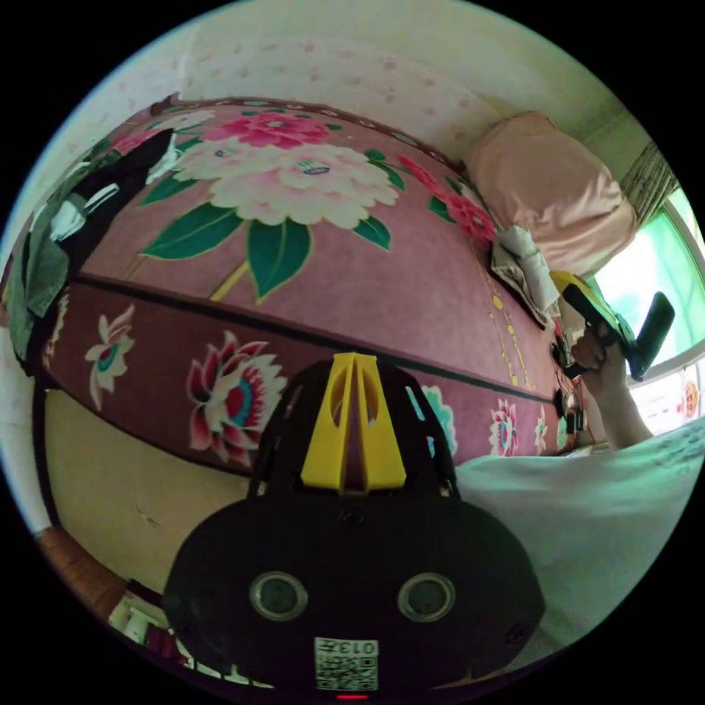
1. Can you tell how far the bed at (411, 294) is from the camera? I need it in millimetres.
427
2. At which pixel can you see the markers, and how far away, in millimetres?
not in view
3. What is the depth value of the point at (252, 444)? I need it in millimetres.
250
